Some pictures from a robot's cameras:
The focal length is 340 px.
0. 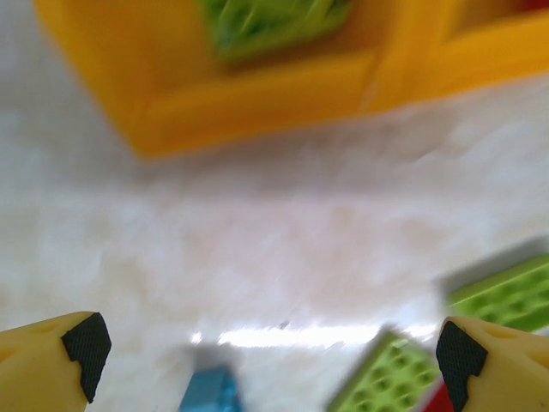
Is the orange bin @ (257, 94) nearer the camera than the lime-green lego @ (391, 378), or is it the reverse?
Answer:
The orange bin
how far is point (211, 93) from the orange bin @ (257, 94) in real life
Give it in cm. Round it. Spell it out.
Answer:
Two centimetres
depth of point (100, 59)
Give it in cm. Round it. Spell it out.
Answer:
Eleven centimetres
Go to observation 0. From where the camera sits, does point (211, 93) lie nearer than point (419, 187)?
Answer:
Yes
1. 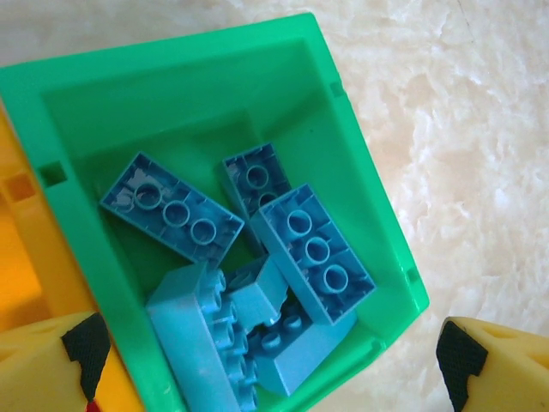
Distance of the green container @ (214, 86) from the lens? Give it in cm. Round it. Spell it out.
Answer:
Fifteen centimetres
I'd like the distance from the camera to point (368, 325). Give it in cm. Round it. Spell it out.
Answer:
Nineteen centimetres
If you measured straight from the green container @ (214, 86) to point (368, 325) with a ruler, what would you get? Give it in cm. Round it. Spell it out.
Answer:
Fifteen centimetres
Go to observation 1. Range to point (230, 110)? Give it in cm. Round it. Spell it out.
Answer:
Twenty centimetres
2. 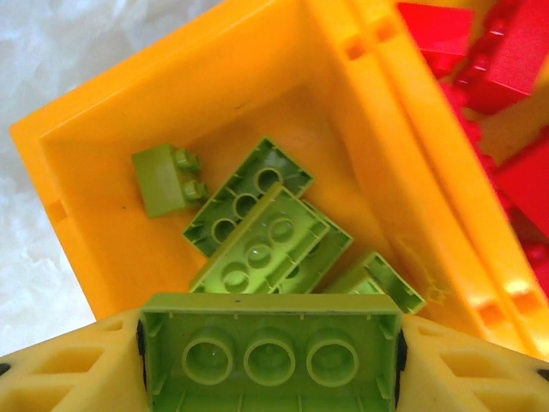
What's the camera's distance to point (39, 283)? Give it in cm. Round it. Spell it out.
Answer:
Twenty centimetres
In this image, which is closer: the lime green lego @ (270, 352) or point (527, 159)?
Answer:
The lime green lego @ (270, 352)
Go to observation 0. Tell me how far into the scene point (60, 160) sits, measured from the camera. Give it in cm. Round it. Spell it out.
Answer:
Eighteen centimetres
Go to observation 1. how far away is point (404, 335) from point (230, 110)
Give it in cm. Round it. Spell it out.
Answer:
Twenty centimetres
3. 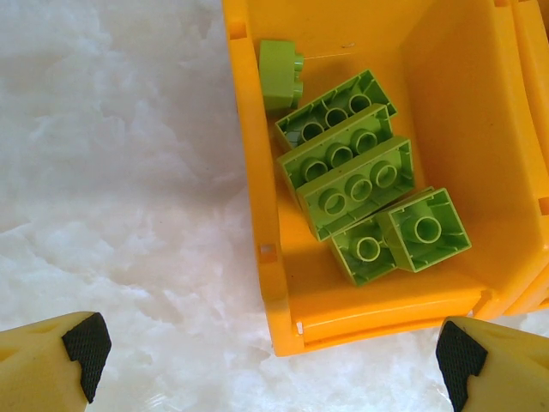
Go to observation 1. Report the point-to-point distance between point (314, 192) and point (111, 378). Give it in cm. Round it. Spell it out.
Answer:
Twelve centimetres
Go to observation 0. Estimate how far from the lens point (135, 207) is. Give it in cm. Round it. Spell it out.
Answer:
Eighteen centimetres
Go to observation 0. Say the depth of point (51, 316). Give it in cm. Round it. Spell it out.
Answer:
Nineteen centimetres
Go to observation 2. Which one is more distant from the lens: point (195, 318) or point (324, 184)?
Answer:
Point (324, 184)
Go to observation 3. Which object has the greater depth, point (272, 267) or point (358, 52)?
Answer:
Point (358, 52)
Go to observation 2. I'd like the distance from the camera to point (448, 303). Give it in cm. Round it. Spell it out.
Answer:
Twelve centimetres
